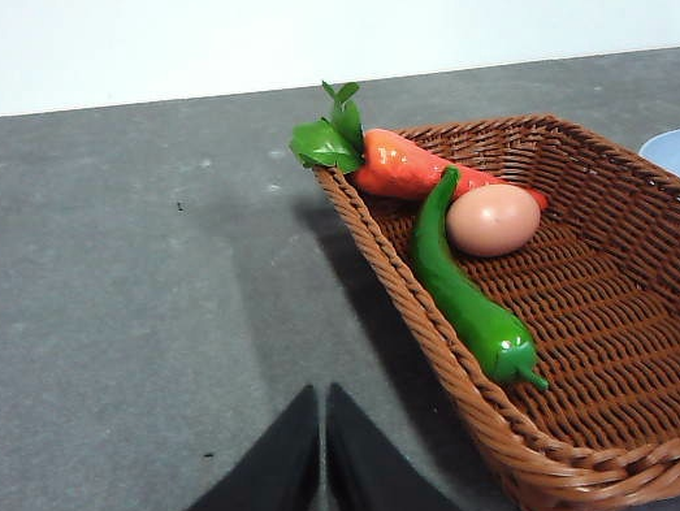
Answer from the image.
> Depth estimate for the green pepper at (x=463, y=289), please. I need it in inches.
about 11.6 inches
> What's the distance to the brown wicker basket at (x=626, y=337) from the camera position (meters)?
about 0.315 meters
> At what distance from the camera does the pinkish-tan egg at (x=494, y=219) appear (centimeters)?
about 35.5 centimeters
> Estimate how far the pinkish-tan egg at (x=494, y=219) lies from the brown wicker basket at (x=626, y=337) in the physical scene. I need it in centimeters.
about 9.5 centimeters
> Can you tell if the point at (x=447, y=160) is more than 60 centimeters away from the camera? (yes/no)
no
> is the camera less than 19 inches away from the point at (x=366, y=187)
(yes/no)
yes
